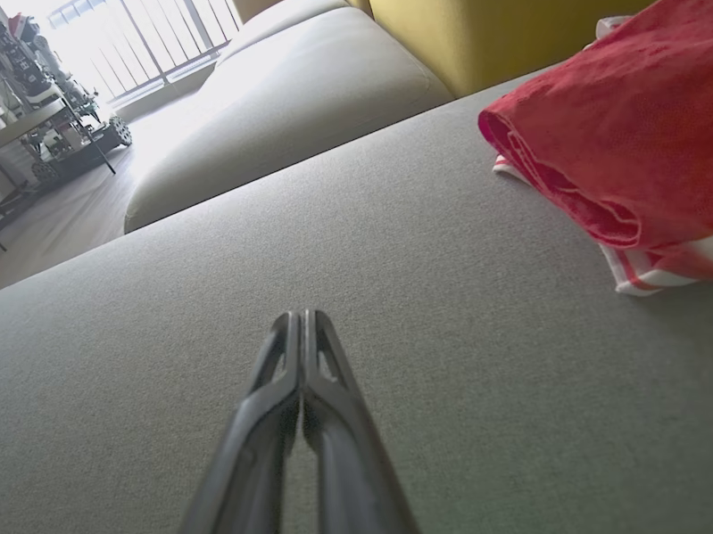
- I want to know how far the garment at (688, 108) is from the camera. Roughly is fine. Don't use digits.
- Nine inches
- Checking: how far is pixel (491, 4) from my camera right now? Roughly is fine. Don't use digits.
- Twenty-one inches
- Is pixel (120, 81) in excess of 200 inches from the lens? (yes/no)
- No
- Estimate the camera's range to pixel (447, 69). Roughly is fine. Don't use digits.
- Twenty-six inches
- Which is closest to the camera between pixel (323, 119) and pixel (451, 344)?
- Pixel (451, 344)
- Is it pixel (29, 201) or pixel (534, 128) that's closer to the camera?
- Pixel (534, 128)
